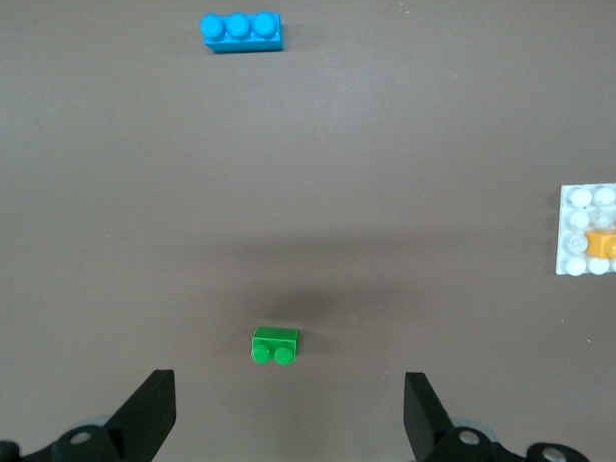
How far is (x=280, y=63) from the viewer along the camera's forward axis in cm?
51.4

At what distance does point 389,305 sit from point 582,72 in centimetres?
40.2

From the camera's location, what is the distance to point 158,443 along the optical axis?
18.0cm

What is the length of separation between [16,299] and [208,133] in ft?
1.297

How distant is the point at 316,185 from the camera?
0.541 m

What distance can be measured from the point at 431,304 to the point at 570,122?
0.310 m

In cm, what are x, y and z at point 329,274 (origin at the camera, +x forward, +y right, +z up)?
(56.4, 3.1, -6.3)

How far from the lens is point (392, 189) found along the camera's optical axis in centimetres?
53.7

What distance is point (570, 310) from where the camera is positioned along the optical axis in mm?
558

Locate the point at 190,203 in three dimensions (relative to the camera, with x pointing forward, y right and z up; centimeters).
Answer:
(55.5, -16.6, 3.9)

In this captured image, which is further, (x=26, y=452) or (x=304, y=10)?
(x=26, y=452)

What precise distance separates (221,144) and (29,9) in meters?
0.299

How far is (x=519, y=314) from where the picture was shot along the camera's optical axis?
563mm

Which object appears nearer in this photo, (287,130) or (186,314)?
(287,130)

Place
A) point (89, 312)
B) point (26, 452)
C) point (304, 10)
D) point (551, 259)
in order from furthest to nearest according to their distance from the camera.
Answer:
point (26, 452)
point (89, 312)
point (551, 259)
point (304, 10)

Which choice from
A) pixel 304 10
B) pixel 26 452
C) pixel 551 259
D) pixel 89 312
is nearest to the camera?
pixel 304 10

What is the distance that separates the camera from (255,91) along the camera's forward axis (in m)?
0.522

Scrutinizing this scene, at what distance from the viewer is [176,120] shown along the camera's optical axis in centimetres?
53.4

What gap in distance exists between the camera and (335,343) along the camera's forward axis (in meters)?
0.585

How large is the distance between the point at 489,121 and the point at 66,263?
63.7cm

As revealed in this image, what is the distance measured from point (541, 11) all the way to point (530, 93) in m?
0.099

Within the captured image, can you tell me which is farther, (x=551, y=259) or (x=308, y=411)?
(x=308, y=411)

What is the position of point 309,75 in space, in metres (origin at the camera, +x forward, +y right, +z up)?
(0.515, 0.001, 0.205)
